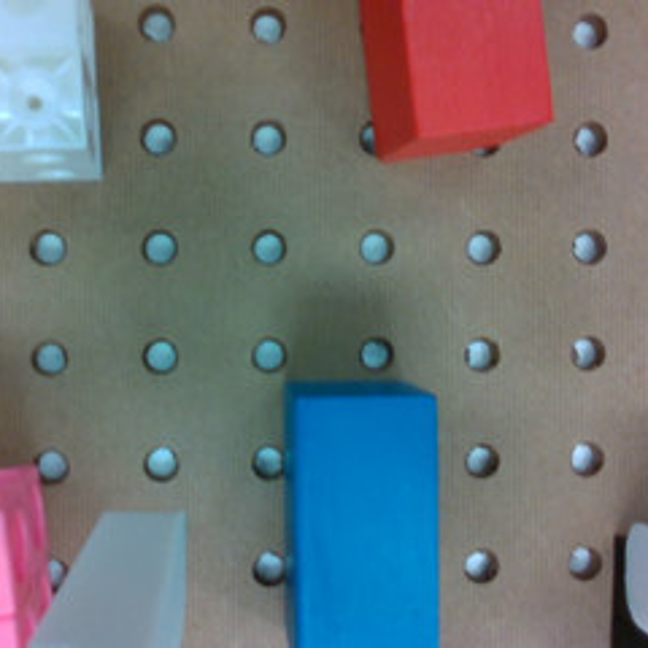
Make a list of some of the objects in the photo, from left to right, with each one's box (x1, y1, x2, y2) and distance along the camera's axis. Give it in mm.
blue block: [286, 383, 440, 648], 161 mm
red block: [362, 0, 554, 162], 159 mm

